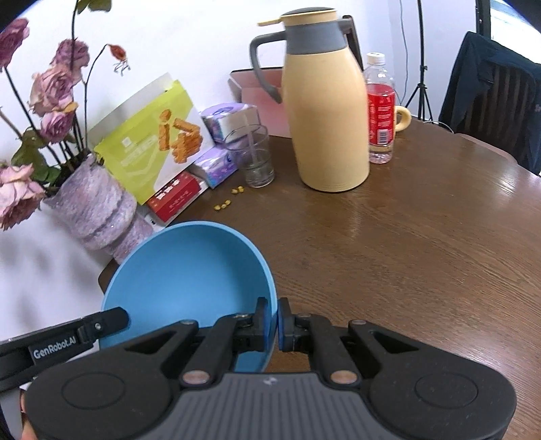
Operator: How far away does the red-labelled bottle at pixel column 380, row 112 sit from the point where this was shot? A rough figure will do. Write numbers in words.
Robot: Three hundred sixty-three millimetres.
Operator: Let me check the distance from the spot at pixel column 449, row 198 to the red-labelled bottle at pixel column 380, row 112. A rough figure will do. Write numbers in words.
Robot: Two hundred one millimetres.
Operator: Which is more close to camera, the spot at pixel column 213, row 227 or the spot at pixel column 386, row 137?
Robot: The spot at pixel column 213, row 227.
